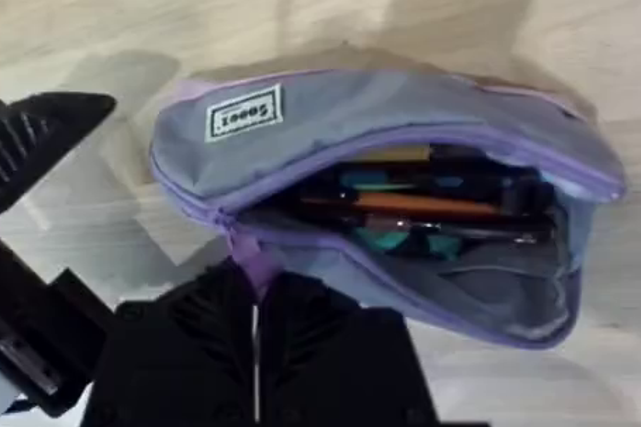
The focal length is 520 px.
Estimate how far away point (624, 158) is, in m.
0.255
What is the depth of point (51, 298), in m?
0.262
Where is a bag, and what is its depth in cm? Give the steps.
Location: (251, 135)
Edges: (164, 111), (586, 238)
Apparent size = sqrt((586 - 164)^2 + (238 - 111)^2) = 441 px
True size: about 20.9 cm
Distance = focal length * true size / apparent size = 520 * 20.9 / 441 = 24.6 cm
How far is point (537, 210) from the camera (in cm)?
23.1
